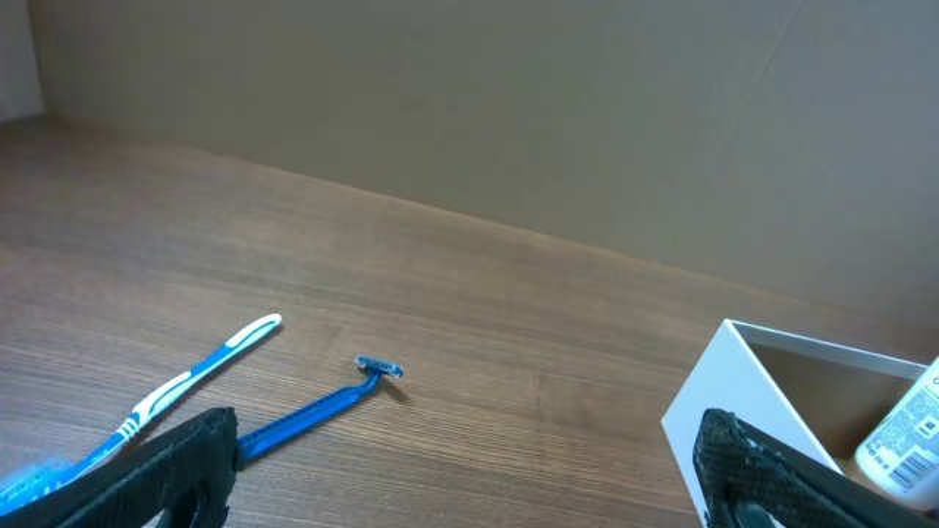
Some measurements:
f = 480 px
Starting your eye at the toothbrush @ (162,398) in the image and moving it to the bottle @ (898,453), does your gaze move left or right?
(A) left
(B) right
B

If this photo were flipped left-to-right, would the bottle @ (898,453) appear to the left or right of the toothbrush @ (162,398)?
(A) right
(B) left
B

